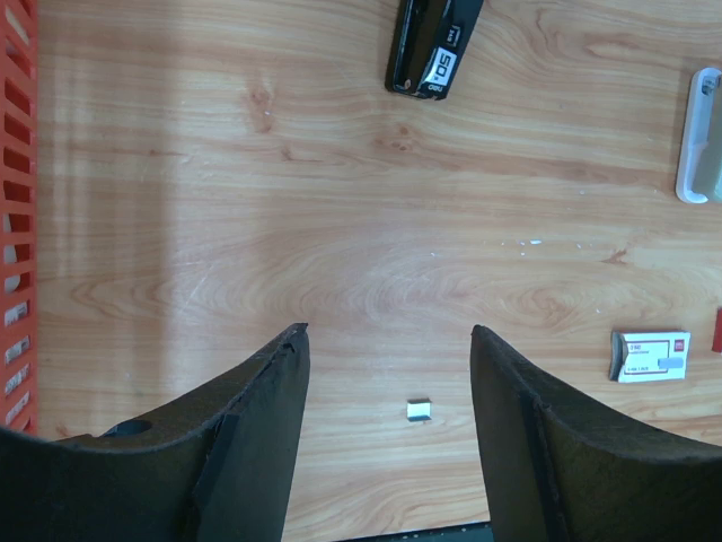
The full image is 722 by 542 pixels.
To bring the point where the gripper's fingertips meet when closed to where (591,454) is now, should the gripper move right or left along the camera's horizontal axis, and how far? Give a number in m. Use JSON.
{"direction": "right", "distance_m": 0.020}

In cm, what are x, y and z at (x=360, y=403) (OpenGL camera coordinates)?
(0.0, -9.0, -33.0)

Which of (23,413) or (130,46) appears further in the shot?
(130,46)

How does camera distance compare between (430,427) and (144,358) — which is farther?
(430,427)

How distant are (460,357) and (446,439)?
6.1 cm

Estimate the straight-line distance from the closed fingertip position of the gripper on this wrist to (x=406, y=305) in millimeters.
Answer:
184

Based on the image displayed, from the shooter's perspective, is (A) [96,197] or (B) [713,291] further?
(B) [713,291]

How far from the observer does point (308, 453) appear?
12.75 inches

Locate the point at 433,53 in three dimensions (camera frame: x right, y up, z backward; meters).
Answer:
(0.042, 0.124, -0.277)

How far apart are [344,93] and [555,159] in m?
0.16

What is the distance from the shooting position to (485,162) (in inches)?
13.26

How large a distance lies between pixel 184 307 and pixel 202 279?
0.02 meters

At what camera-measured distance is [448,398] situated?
0.34m

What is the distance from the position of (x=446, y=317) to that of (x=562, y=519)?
272mm

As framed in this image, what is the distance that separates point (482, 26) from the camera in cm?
32.9

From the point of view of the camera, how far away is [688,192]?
0.36 m

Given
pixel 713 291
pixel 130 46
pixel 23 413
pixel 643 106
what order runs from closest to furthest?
pixel 23 413, pixel 130 46, pixel 643 106, pixel 713 291

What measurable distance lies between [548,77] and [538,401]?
32.1 centimetres

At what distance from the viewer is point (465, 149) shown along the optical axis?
333mm

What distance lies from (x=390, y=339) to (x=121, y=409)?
0.17 m

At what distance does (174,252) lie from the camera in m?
0.30

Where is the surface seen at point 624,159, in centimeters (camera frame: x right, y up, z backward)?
(20.3, 8.6, -36.2)

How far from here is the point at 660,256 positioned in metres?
0.38

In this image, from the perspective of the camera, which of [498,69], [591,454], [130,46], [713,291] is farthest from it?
[713,291]

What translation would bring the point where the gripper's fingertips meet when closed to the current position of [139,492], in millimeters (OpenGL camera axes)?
(-31, -4, 98)

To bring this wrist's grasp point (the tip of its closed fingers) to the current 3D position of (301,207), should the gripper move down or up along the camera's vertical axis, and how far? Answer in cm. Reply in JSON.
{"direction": "up", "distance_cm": 5.9}

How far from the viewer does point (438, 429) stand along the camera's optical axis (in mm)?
344
